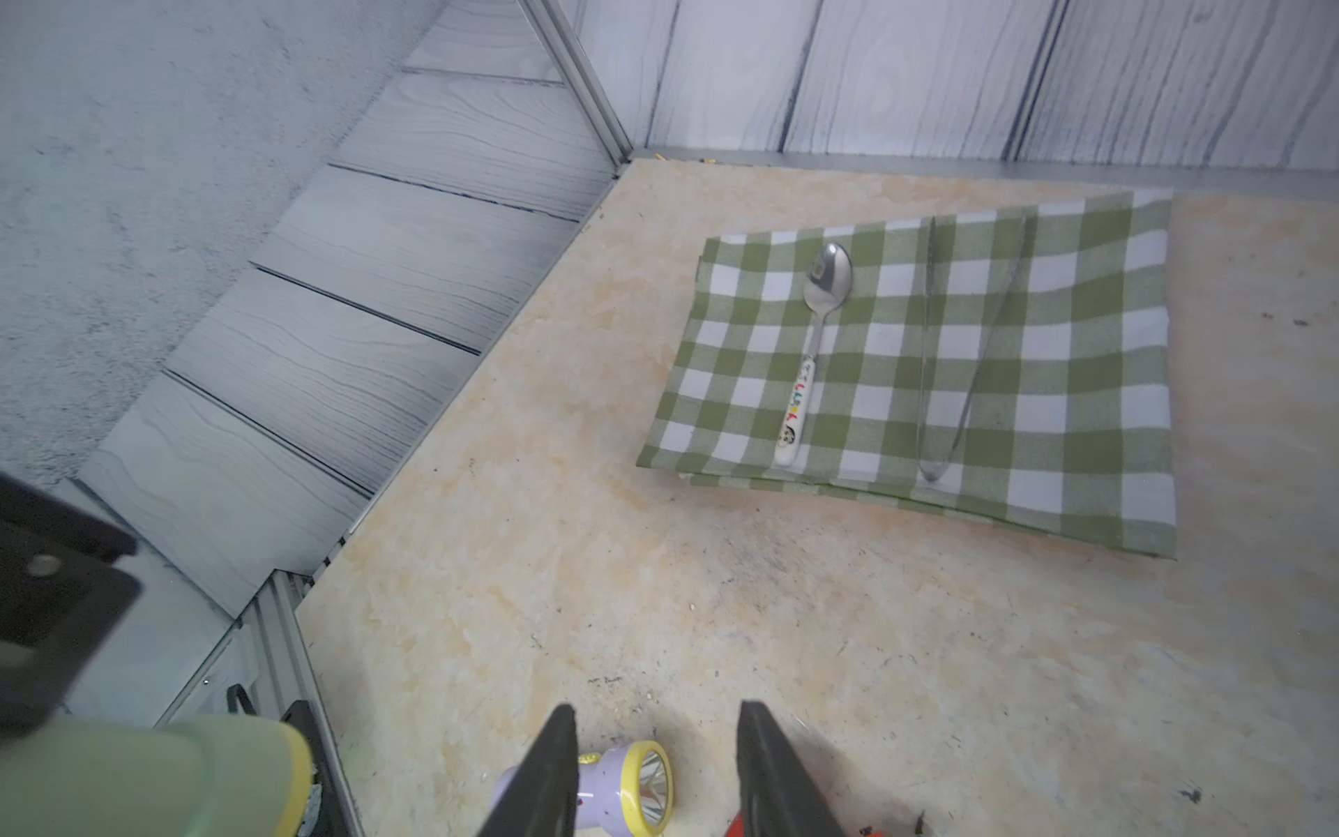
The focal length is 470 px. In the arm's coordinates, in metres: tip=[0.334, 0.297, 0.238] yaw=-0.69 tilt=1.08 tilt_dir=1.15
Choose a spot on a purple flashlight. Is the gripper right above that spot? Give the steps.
Purple flashlight: at (623, 790)
Spot straight below the gripper: (839, 741)
Error right in the image: about -0.117 m
Error up in the image: about -0.024 m
Image right, in the arm's axes = (cos(yaw), sin(yaw)) = (cos(-0.69), sin(-0.69)) = (0.771, -0.637)
Image up, in the arm's axes = (-sin(yaw), cos(yaw)) = (0.637, 0.771)
Move = error right * image right + error up * image up = -0.117 * (0.771, -0.637) + (-0.024) * (0.637, 0.771) = (-0.105, 0.056) m
Target = tip + move = (0.334, 0.297) + (-0.105, 0.056) = (0.229, 0.353) m
Distance to move = sqrt((-0.105)^2 + 0.056^2) = 0.119 m
Lined up (within 0.02 m)? 0.119 >= 0.02, so no
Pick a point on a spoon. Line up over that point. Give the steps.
Spoon: at (814, 348)
Spot straight below the gripper: (839, 741)
Error right in the image: about 0.030 m, after correcting for the viewing angle (in raw pixels, the point is left of the landing spot)
Error up in the image: about 0.240 m
Image right, in the arm's axes = (cos(yaw), sin(yaw)) = (cos(-0.69), sin(-0.69)) = (0.771, -0.637)
Image up, in the arm's axes = (-sin(yaw), cos(yaw)) = (0.637, 0.771)
Move = error right * image right + error up * image up = 0.030 * (0.771, -0.637) + 0.240 * (0.637, 0.771) = (0.176, 0.166) m
Target = tip + move = (0.334, 0.297) + (0.176, 0.166) = (0.510, 0.463) m
Distance to move = sqrt(0.176^2 + 0.166^2) = 0.242 m
Lined up before the move (within 0.02 m)? 0.242 >= 0.02, so no
